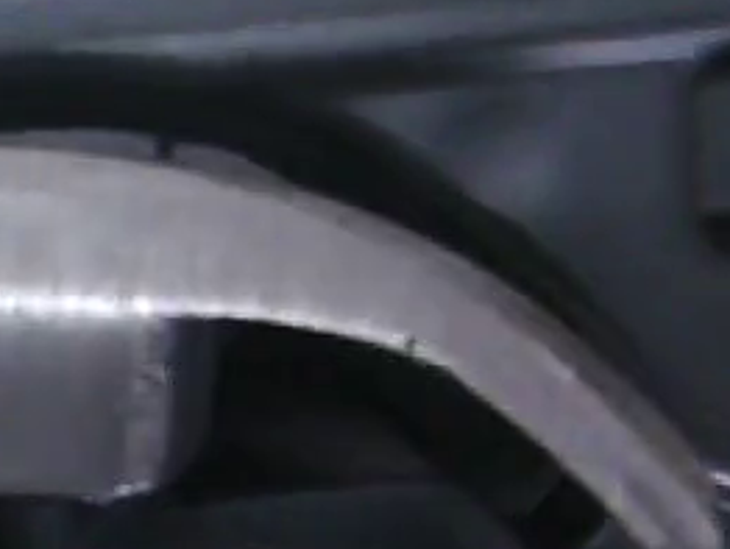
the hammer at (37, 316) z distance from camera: 0.100 m
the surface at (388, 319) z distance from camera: 0.104 m
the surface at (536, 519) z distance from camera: 0.142 m
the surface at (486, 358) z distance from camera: 0.107 m
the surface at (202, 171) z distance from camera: 0.106 m
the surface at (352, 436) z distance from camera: 0.132 m
